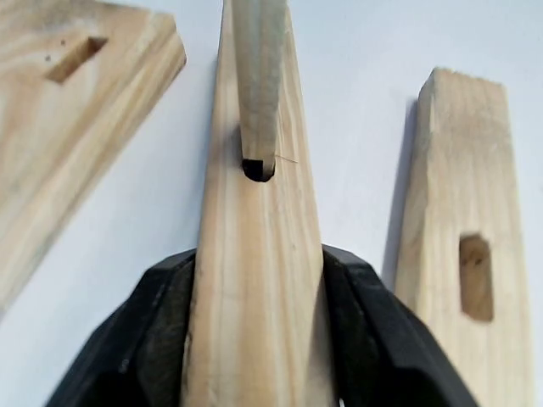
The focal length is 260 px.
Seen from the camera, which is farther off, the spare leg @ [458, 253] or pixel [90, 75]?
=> Pixel [90, 75], I'd say.
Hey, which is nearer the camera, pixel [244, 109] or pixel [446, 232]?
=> That would be pixel [244, 109].
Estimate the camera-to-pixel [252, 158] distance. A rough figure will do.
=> I'd say 9 cm.
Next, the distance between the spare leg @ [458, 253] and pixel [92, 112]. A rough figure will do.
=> Just about 17 cm.
